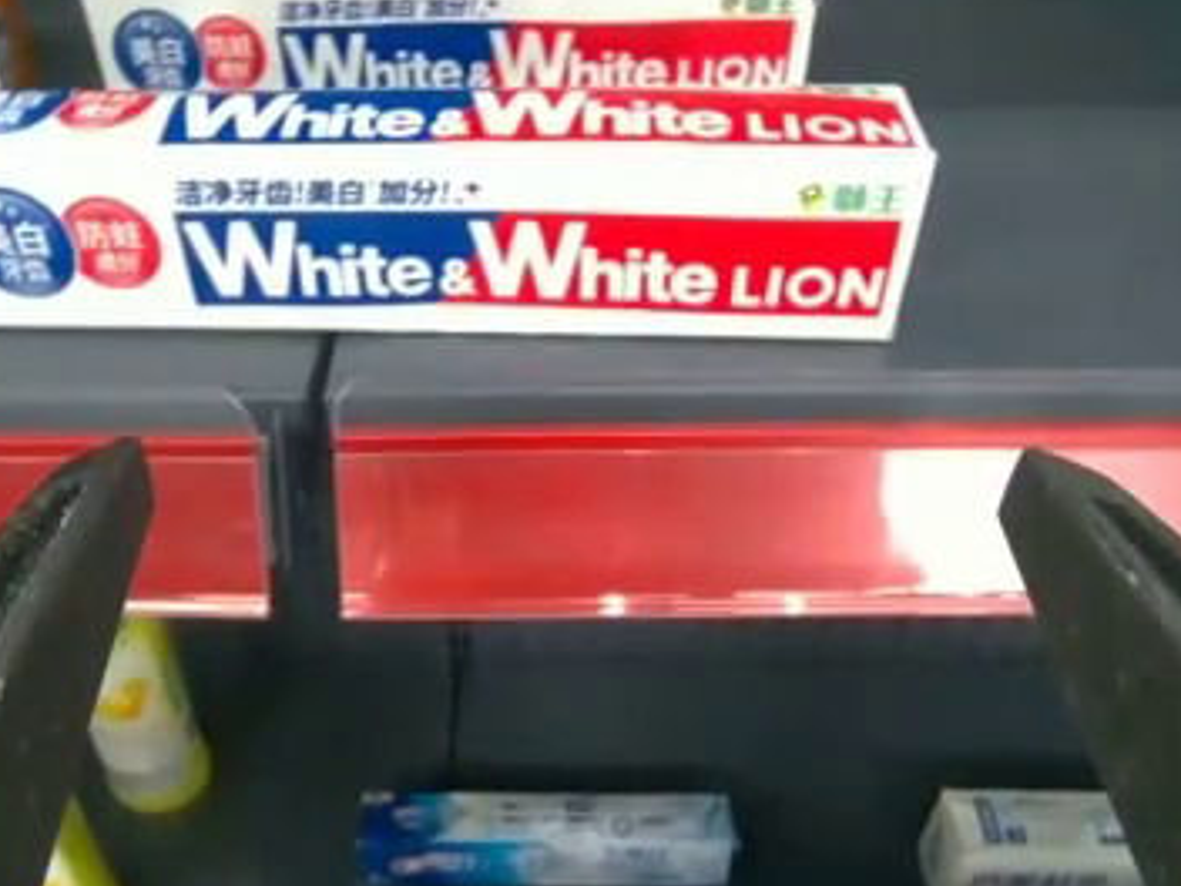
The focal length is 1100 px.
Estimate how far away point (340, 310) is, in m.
0.242
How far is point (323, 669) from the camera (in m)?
0.701
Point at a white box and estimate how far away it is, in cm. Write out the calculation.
Position in the image: (686, 8)
Opposite edges: (89, 15), (817, 9)
Apparent size = √((817 − 89)² + (15 − 9)²) = 728 px
Physical size ≈ 20.7 cm
Distance = focal length × physical size / apparent size = 1100 × 20.7 / 728 = 31.3 cm
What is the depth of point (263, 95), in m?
0.232
